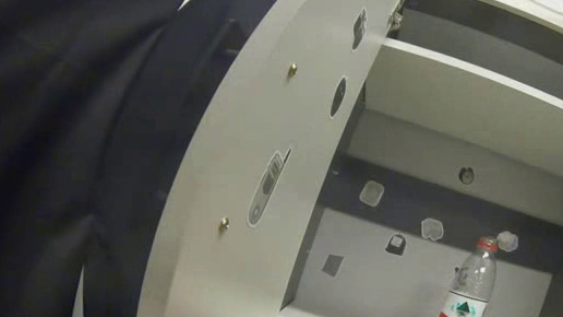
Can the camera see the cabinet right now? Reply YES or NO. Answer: YES
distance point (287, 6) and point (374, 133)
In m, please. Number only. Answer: 0.520
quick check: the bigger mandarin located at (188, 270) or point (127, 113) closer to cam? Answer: not visible
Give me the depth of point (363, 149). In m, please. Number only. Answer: 0.647
